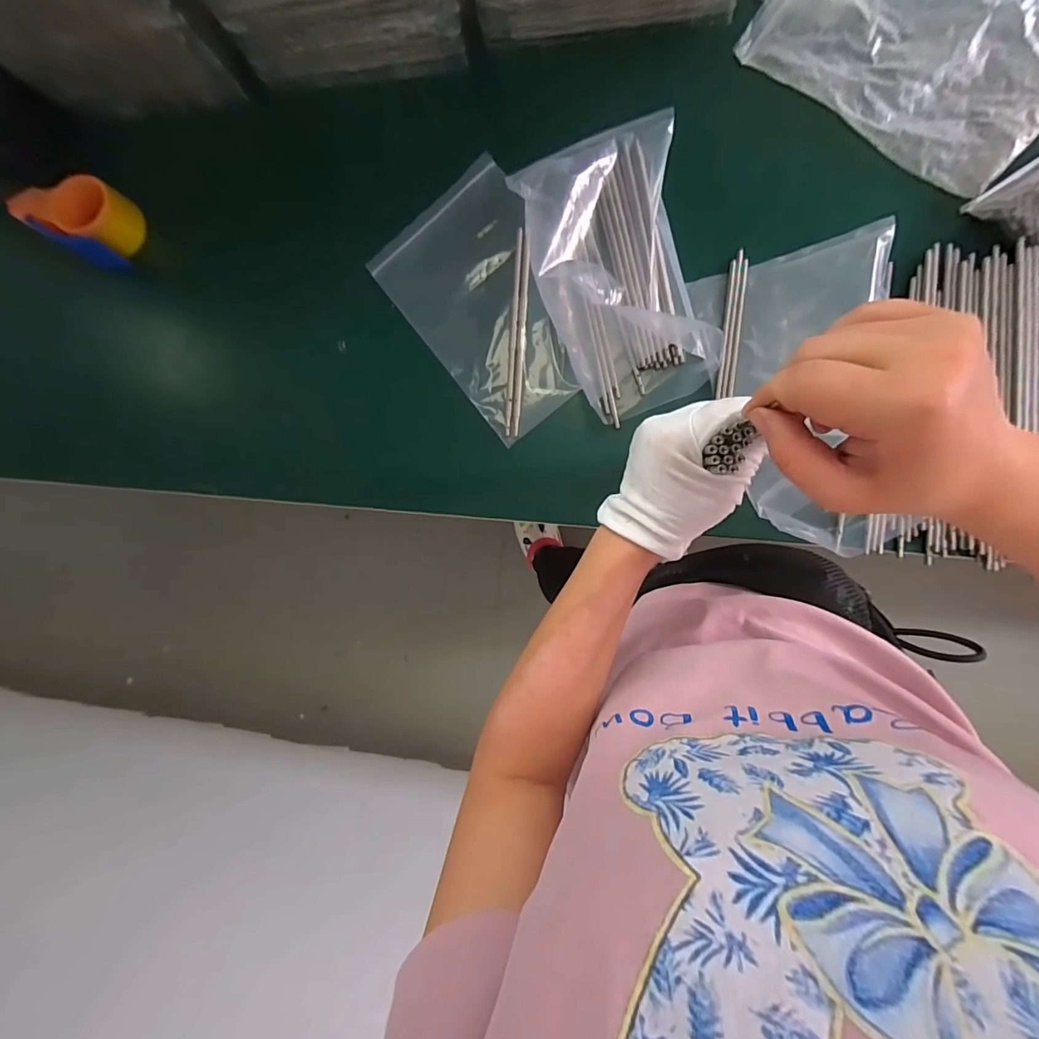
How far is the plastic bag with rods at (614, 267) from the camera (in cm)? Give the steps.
Edge pixels: (587, 139), (664, 406)
Real size ≈ 30.4 cm
Size in pixels = √((664 − 587)² + (406 − 139)²) = 278 px
Focal length ≈ 450 px
Depth = focal length × real size / size in pixels = 450 × 30.4 / 278 = 49.2 cm
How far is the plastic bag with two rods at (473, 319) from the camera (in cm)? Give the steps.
Edge pixels: (426, 209), (572, 397)
Real size ≈ 27.9 cm
Size in pixels = √((572 − 426)² + (397 − 209)²) = 238 px
Depth = focal length × real size / size in pixels = 450 × 27.9 / 238 = 52.8 cm
